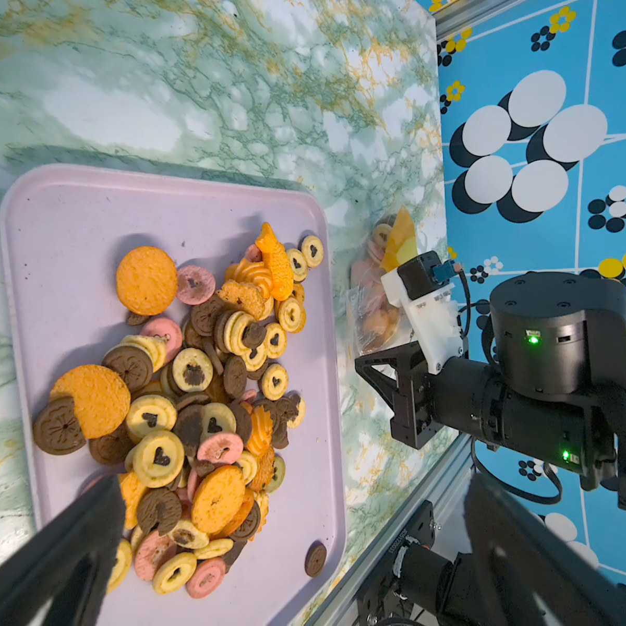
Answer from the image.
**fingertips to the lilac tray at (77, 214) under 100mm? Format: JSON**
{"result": false}

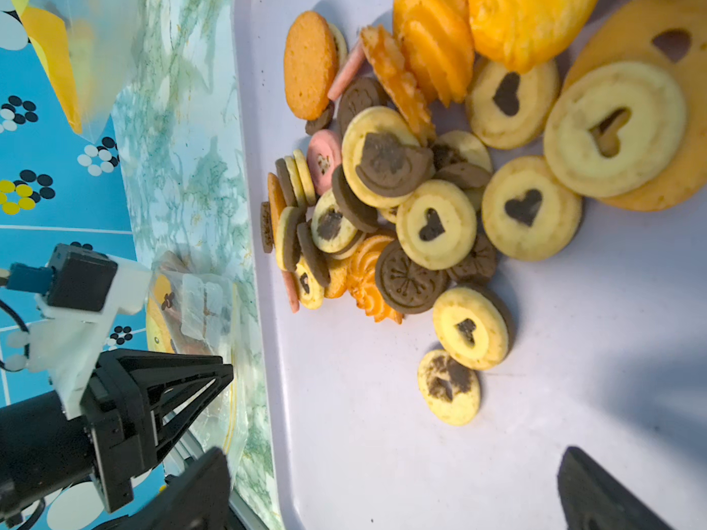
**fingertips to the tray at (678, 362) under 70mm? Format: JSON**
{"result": false}

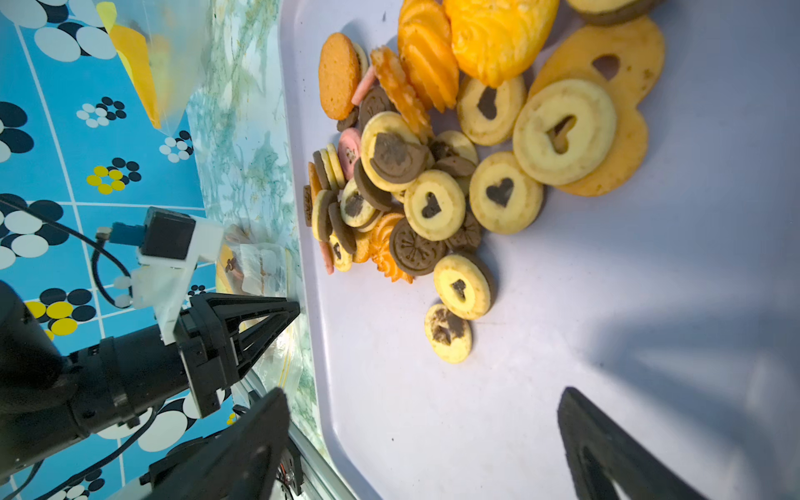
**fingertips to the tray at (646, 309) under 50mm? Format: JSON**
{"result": false}

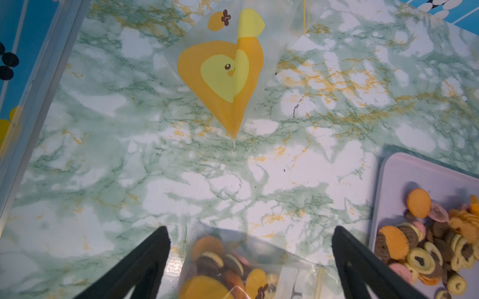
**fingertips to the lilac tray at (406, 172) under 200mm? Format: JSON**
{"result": false}

